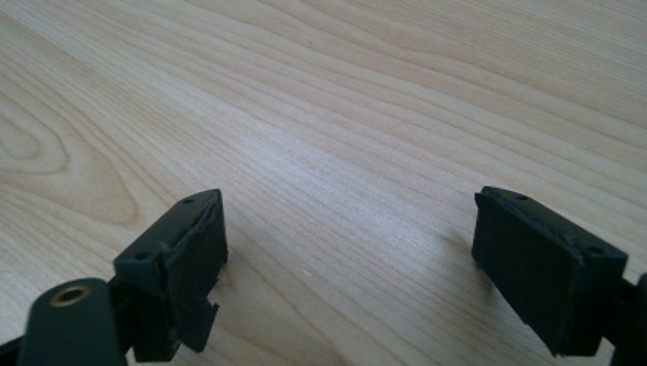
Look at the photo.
[request] How far away from the viewer does the spot at <305, 104> sit in centimeters? A rough figure will do.
[reply] 13 centimeters.
[request] How far away from the viewer does the spot at <443, 220> sit in centimeters? A rough figure will do.
[reply] 11 centimeters.
[request] How far away from the viewer does the spot at <150, 44> sit in centimeters? A rough figure will do.
[reply] 15 centimeters.
[request] How far away from the viewer does the spot at <37, 127> sit in centimeters? A rough figure will do.
[reply] 13 centimeters.
[request] How far away from the viewer does the spot at <344, 311> sit in centimeters? A rough figure will do.
[reply] 10 centimeters.
[request] How far away from the viewer does the spot at <182, 328> sit in centimeters? A rough figure will do.
[reply] 6 centimeters.
[request] If you stretched a string from the spot at <150, 44> straight to the spot at <344, 311>, how long would it be in centimeters? A rough figure will do.
[reply] 14 centimeters.
[request] Checking: how far is the spot at <45, 260> from my camera right now in centimeters? A rough figure will do.
[reply] 10 centimeters.
